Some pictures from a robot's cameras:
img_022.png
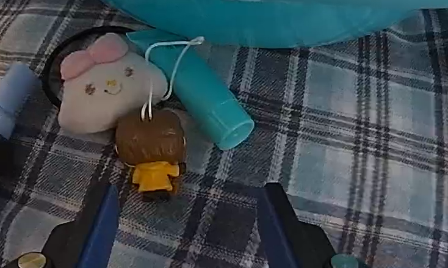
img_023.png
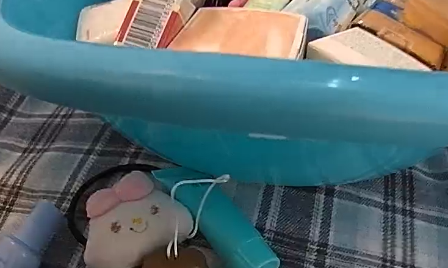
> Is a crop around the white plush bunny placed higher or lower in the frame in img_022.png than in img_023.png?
higher
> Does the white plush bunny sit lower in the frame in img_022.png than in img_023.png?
no
